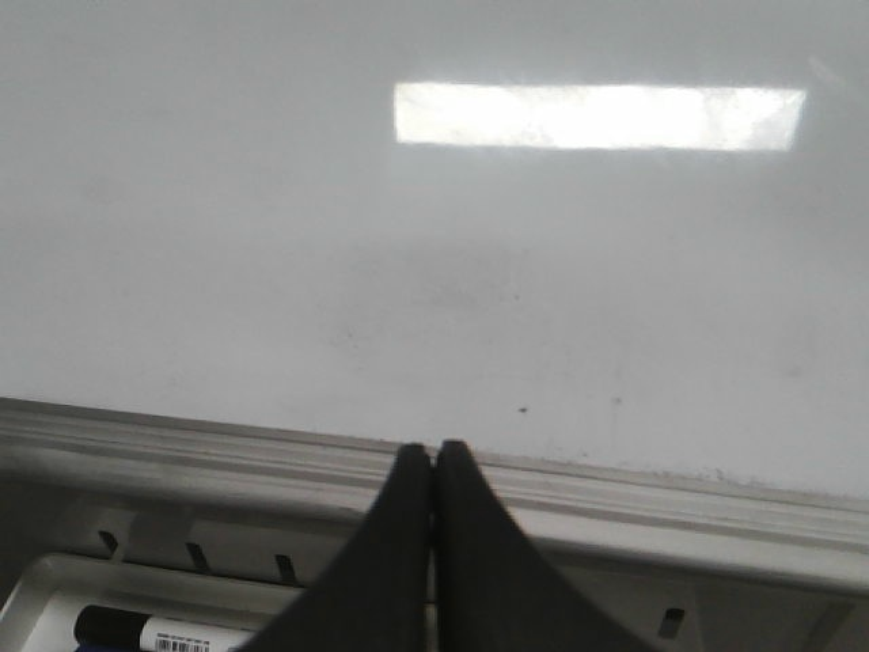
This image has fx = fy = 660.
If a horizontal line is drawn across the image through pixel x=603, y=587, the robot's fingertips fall above it.
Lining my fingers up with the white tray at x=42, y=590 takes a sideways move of 7 in to the left.
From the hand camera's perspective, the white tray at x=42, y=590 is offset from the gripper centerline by 5 in down.
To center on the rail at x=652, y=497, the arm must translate right.
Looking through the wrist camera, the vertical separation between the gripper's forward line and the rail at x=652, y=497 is 2 in down.
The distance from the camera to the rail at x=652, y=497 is 8 in.
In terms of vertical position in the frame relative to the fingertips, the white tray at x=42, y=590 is further down.
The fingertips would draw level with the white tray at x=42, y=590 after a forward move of 5 in.
